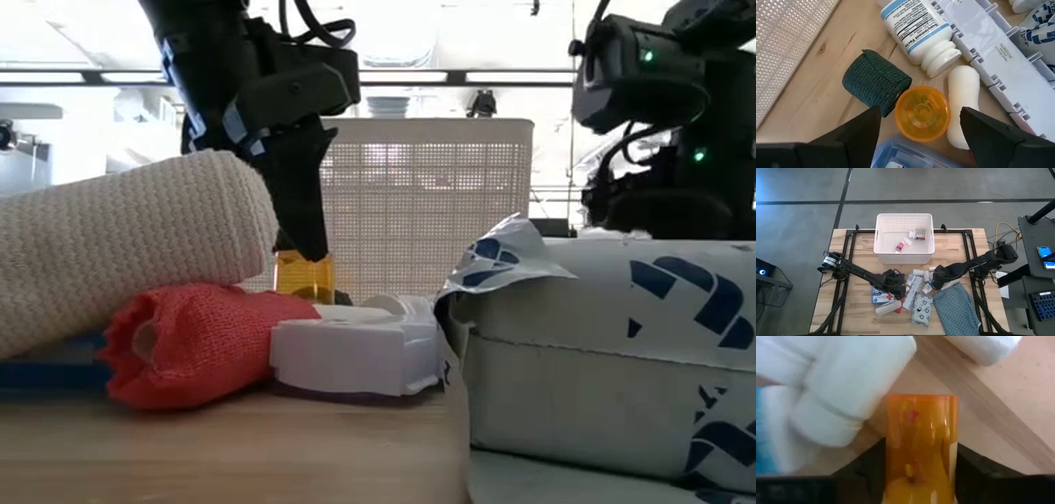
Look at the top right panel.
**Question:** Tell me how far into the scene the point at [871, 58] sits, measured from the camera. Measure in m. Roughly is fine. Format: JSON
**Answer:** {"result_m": 0.14}

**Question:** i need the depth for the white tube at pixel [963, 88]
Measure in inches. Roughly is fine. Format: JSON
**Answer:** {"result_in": 6}

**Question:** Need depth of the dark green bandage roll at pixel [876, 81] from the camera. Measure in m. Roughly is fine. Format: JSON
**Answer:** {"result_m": 0.14}

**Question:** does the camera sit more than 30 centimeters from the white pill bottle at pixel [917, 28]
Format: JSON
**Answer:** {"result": false}

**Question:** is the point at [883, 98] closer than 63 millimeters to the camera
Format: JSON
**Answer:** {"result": false}

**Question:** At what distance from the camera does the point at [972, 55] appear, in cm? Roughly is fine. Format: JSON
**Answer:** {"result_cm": 15}

